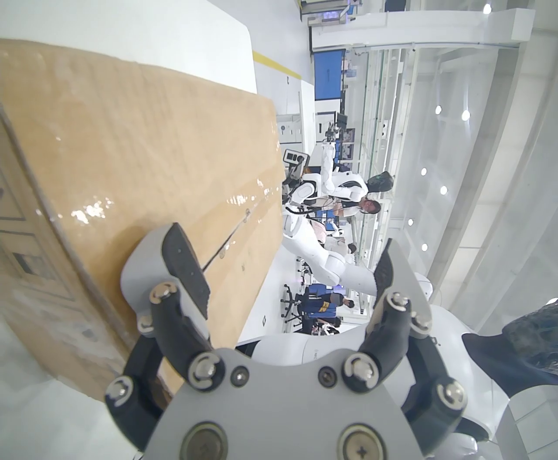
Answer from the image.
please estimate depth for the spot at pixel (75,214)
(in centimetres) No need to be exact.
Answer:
Approximately 7 centimetres.
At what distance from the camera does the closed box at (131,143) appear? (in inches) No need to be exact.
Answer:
Somewhere near 4 inches.
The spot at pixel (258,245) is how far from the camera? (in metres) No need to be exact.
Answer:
The spot at pixel (258,245) sits about 0.27 metres away.
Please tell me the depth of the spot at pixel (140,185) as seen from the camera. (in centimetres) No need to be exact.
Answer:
About 10 centimetres from the camera.
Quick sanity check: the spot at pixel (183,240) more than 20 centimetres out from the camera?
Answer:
nope
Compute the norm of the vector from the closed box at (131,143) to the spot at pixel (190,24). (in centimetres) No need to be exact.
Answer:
Estimated: 41 centimetres.
